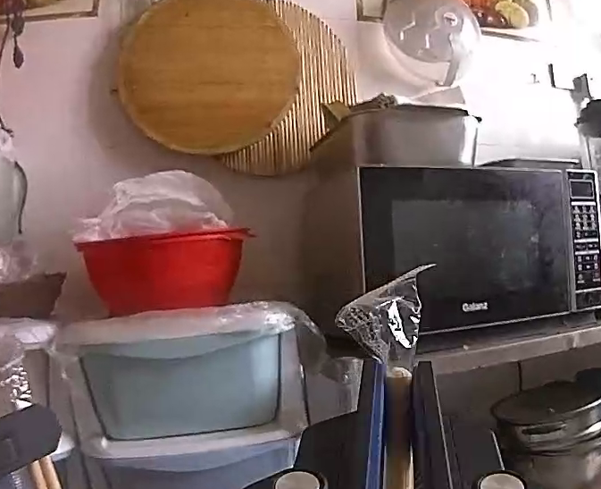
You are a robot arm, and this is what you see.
### Check whether the spot at pixel (428,221) lies at a greater depth than the spot at pixel (375,54). True or false?
False.

### Check whether the spot at pixel (204,218) lies at a greater depth than the spot at pixel (297,1). True or false?
False.

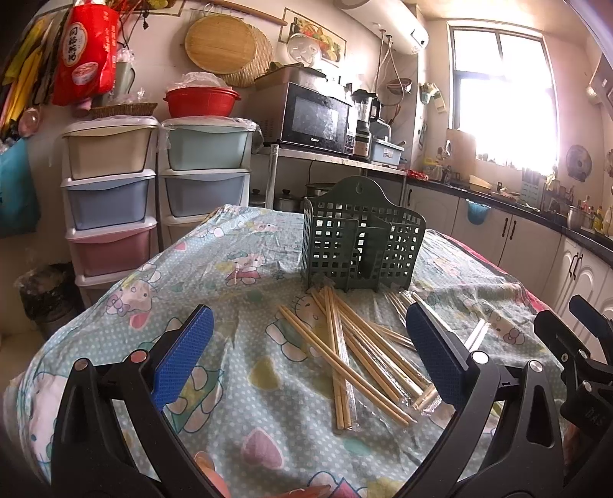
### Check whether the spot at pixel (215,171) lies at a greater depth than the spot at pixel (375,372). True or false?
True.

### Check whether the spot at pixel (275,409) lies at a greater depth than the spot at pixel (114,212). True or false?
False.

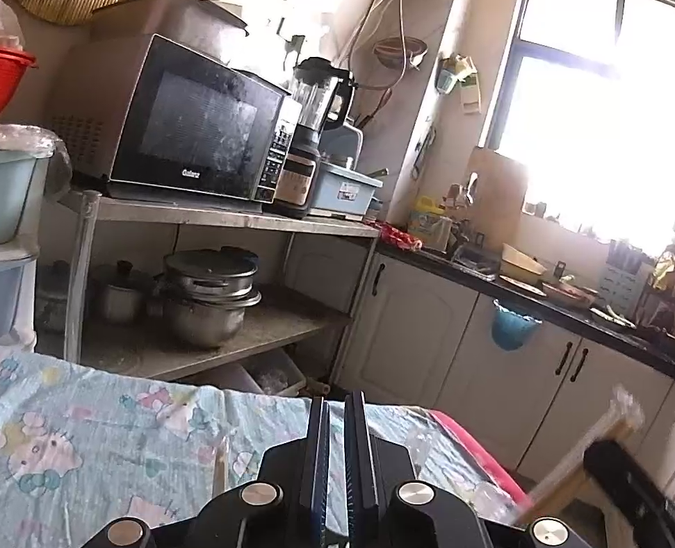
### Check whether the spot at pixel (561,313) lies at a greater depth than the spot at pixel (386,239). True or false?
False.

### Check whether the spot at pixel (405,360) lies at a greater depth than the spot at pixel (578,78). True or false?
False.

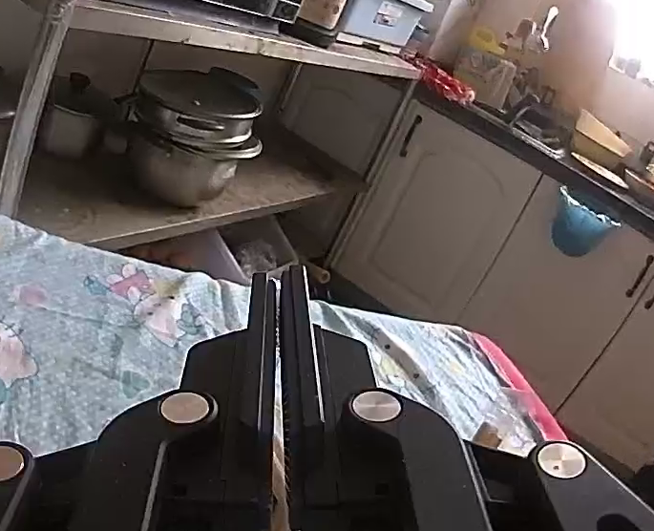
### Check whether the spot at pixel (409,66) lies at a greater depth than the spot at pixel (576,51). True or false?
False.

### Check whether the spot at pixel (96,74) lies at a greater depth than the spot at pixel (540,120). True or false?
False.

